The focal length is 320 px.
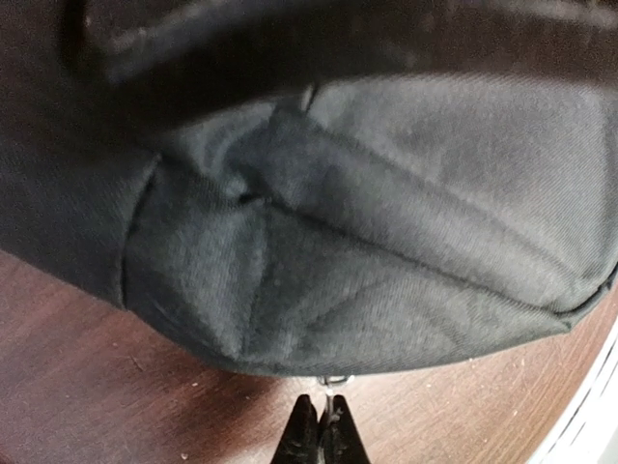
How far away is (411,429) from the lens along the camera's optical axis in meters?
0.133

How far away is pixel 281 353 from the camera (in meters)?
0.095

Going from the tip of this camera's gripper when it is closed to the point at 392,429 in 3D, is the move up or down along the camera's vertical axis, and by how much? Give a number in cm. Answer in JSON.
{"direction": "down", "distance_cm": 3.3}

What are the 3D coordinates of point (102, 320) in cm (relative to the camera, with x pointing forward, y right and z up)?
(9.8, -7.8, -2.8)

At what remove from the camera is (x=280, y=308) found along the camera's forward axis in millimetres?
96

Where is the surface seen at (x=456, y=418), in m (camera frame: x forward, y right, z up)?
(0.142, 0.073, -0.092)

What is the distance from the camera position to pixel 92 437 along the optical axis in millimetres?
90

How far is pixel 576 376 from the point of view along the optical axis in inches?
7.26

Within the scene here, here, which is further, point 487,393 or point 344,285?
point 487,393

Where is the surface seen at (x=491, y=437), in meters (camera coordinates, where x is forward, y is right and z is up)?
(0.150, 0.104, -0.116)

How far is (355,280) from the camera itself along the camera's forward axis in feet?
0.325

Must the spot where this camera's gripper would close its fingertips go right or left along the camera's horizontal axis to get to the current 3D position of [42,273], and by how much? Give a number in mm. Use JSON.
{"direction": "left", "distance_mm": 103}

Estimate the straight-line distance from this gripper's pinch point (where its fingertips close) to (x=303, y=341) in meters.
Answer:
0.024

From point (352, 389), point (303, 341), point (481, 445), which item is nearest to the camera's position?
point (303, 341)

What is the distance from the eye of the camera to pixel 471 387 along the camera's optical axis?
0.147m

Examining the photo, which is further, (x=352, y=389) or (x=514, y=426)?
(x=514, y=426)

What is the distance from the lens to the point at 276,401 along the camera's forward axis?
116mm

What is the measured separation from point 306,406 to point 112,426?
8.0 cm

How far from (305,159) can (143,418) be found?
112 mm

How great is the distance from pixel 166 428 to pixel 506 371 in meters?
0.176

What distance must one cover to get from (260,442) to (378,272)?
0.083 m

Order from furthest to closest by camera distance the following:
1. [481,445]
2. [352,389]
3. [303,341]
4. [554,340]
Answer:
[554,340] > [481,445] > [352,389] > [303,341]

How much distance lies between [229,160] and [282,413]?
0.314 ft

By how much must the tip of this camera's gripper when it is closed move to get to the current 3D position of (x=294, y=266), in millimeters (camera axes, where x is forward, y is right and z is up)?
(5, -8, 46)

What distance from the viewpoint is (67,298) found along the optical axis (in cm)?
9.4
